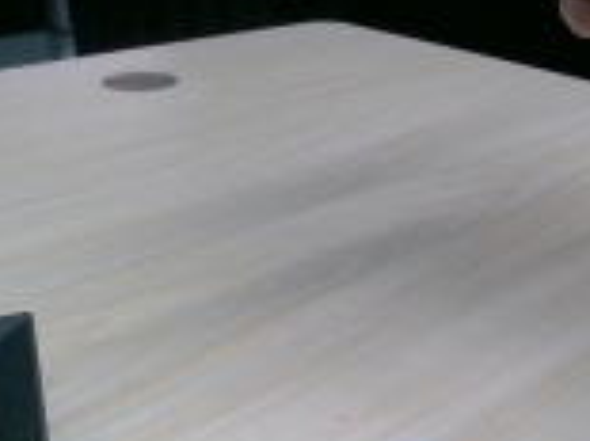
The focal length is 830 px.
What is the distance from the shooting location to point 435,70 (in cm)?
60.6

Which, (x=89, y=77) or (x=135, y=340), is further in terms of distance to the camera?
(x=89, y=77)

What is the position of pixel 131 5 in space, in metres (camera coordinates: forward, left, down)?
(2.356, 0.438, -0.581)

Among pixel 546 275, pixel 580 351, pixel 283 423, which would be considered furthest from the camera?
pixel 546 275

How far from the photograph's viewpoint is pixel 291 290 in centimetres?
31.2

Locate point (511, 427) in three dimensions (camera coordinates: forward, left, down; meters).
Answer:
(0.235, -0.064, 0.061)

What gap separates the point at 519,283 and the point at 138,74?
0.363 meters

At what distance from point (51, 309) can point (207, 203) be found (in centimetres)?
10.6

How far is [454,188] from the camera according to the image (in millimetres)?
403

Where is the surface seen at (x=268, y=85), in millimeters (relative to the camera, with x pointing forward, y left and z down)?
(570, 16, -90)

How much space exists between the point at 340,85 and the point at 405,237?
23.9 cm

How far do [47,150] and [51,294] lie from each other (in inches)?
6.37

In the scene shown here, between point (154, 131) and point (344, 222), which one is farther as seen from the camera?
point (154, 131)

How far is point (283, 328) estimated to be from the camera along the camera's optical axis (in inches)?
11.34

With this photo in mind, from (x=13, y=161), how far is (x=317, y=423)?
0.265 m

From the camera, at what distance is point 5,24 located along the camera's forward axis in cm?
227.4

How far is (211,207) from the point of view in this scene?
385mm

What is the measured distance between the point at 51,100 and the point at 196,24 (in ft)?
6.206

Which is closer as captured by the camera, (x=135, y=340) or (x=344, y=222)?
(x=135, y=340)

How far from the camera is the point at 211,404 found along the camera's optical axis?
24.8 cm

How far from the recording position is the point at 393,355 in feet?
0.892

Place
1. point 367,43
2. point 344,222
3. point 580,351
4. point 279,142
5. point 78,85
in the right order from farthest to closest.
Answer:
1. point 367,43
2. point 78,85
3. point 279,142
4. point 344,222
5. point 580,351

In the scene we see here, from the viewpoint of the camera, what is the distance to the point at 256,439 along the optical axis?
0.234 metres
